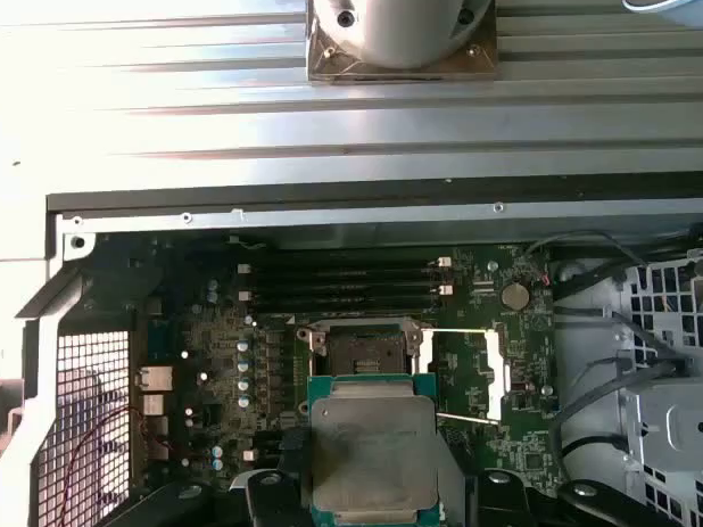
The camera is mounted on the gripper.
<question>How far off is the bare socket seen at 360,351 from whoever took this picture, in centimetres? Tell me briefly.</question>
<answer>Somewhere near 33.7 cm.</answer>
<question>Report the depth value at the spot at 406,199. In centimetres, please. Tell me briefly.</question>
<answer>Maybe 19.9 cm.</answer>
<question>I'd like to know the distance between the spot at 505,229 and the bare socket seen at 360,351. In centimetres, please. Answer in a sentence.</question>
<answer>I'd say 13.5 cm.</answer>
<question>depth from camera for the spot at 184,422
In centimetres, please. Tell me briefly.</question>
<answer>Roughly 32.9 cm.</answer>
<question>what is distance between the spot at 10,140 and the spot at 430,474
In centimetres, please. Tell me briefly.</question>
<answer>43.4 cm or so.</answer>
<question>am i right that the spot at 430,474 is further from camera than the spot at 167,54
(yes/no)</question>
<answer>No</answer>
